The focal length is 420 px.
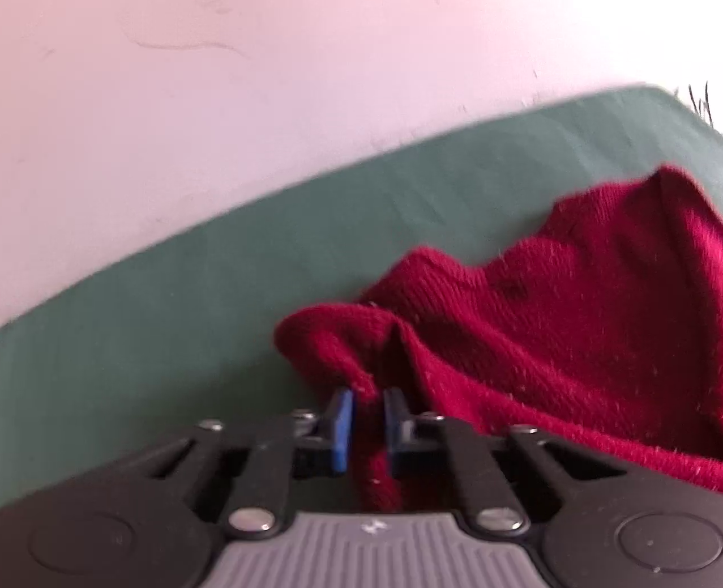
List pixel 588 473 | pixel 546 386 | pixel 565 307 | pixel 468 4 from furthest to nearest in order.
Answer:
pixel 468 4, pixel 565 307, pixel 546 386, pixel 588 473

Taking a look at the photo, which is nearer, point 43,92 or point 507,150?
point 43,92

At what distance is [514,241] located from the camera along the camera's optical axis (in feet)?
0.823

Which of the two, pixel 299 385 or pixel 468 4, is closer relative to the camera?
pixel 299 385

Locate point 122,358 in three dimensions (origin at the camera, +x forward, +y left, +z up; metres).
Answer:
(0.224, 0.145, -0.039)

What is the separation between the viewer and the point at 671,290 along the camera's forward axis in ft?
0.653

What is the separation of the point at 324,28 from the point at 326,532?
283 millimetres

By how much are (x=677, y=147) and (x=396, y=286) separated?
0.338m

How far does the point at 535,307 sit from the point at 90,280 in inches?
12.01

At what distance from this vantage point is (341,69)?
0.883 feet

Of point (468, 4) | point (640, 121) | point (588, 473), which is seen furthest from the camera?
point (640, 121)

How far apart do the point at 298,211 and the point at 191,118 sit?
0.100m

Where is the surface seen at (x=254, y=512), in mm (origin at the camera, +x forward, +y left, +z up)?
(61, 18, -36)

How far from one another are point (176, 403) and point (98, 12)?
0.227 metres

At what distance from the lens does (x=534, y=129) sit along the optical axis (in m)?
0.337

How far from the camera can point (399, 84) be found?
298mm

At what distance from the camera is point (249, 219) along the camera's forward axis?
292 millimetres

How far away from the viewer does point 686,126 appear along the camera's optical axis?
0.332 metres

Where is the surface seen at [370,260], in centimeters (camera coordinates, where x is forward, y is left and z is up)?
(25.3, -0.5, 2.0)

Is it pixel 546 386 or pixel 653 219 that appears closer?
pixel 546 386

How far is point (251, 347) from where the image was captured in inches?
8.72

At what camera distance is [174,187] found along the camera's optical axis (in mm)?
273

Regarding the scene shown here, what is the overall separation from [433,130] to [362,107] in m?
0.076
